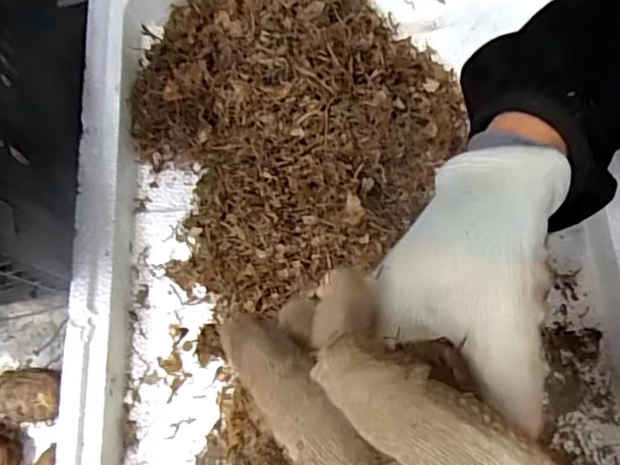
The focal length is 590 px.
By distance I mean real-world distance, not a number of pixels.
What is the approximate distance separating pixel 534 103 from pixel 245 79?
0.226m

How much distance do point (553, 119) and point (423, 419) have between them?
14.7cm

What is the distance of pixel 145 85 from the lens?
0.469 meters

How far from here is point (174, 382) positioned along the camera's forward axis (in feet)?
1.297

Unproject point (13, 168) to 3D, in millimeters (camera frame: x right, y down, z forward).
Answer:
(-180, -38, 358)

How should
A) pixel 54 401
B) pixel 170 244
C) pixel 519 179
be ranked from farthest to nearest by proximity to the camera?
pixel 170 244
pixel 54 401
pixel 519 179

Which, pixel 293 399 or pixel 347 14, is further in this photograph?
pixel 347 14

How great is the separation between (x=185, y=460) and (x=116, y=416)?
0.174 feet

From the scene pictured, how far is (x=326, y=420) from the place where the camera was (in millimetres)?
193

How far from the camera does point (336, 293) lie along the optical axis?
0.222 meters

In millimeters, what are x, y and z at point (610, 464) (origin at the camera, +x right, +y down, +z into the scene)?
(186, 144, 357)

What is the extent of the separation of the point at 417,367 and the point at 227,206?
0.252 meters

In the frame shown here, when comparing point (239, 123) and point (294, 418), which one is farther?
point (239, 123)

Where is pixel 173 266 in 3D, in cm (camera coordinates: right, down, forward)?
(-10.0, 2.5, 42.6)

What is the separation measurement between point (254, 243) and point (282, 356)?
0.209m

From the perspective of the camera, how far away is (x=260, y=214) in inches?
15.68

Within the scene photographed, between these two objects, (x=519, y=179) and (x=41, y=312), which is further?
(x=41, y=312)

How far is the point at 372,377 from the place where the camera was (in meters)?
0.189

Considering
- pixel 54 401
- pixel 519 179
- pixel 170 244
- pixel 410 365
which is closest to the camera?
pixel 410 365

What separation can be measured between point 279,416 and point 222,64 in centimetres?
30.7

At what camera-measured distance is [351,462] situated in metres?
0.184

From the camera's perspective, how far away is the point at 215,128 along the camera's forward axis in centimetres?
43.4

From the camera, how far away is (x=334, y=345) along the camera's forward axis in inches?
7.70
